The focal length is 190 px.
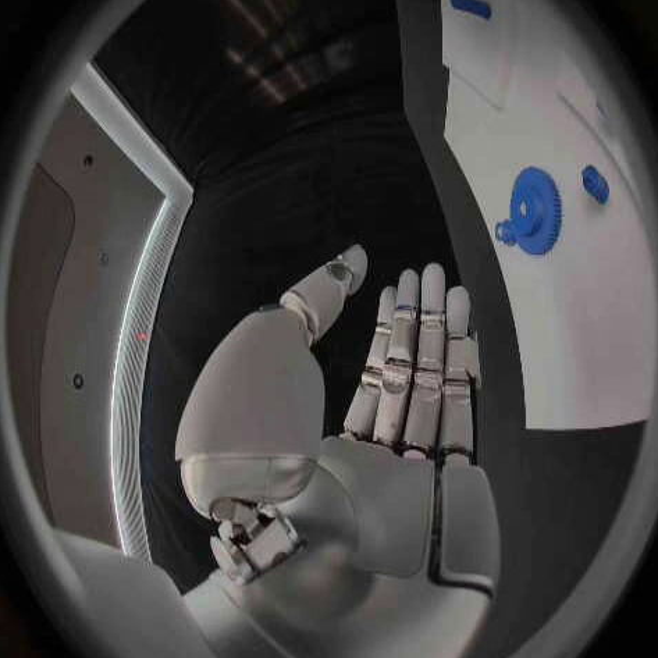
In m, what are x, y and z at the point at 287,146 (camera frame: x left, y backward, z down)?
(0.268, -0.962, -0.919)

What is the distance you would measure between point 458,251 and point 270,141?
4.426 feet

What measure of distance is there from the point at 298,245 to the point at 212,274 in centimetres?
53.0

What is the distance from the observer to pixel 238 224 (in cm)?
92.2

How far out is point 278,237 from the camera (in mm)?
807

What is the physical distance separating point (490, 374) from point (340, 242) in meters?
0.624

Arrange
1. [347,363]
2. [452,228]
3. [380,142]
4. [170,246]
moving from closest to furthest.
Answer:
1. [452,228]
2. [347,363]
3. [380,142]
4. [170,246]

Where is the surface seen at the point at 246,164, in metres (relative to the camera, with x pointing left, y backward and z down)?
(0.576, -1.054, -0.914)

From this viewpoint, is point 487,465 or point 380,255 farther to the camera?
point 380,255

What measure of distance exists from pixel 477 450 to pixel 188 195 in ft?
6.723

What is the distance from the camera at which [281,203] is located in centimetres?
85.3

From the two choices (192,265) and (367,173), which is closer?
(367,173)

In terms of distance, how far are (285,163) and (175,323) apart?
1.008 meters

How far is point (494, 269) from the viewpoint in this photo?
0.607 ft

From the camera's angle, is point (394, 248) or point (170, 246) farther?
point (170, 246)

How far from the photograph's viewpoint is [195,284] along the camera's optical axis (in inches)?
36.91

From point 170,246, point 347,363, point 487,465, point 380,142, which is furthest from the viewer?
point 170,246

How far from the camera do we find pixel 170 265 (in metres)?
1.108

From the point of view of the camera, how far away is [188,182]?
116.4 cm

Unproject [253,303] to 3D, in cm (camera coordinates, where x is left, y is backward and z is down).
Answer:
(32.0, -76.6, -8.6)

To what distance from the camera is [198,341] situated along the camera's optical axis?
837 mm

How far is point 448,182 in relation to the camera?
0.283m

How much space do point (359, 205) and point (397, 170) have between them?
0.241 m
